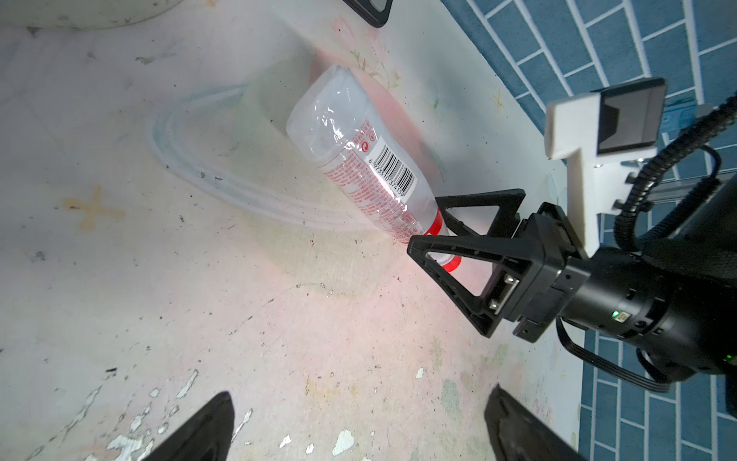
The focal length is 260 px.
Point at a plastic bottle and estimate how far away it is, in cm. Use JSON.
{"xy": [336, 128], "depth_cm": 16.1}
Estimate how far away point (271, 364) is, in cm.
19.0
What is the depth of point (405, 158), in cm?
19.5
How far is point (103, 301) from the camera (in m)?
0.14
